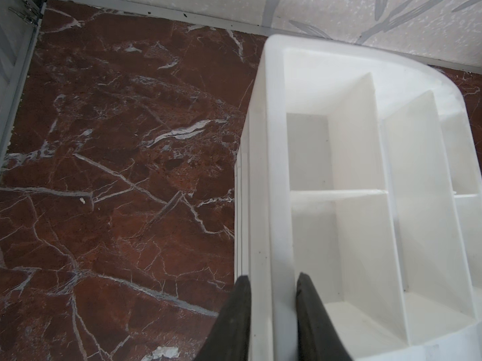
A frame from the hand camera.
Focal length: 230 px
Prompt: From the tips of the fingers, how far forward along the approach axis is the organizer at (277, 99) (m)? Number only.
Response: 0.037

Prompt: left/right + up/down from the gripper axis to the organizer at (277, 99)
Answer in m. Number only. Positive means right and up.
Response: (0.002, 0.065)

